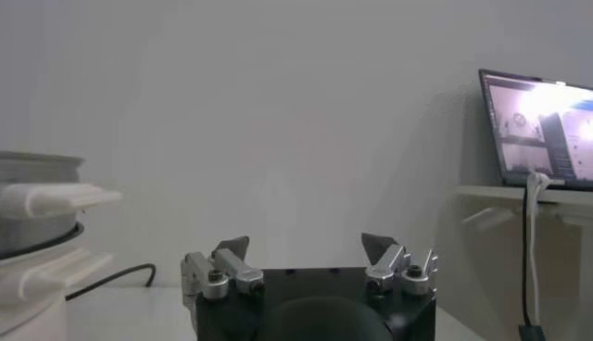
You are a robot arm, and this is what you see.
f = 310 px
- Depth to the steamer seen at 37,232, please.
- 24.6 centimetres.
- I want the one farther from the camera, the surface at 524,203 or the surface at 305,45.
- The surface at 305,45.
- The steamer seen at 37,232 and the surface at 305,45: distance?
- 54.2 centimetres.
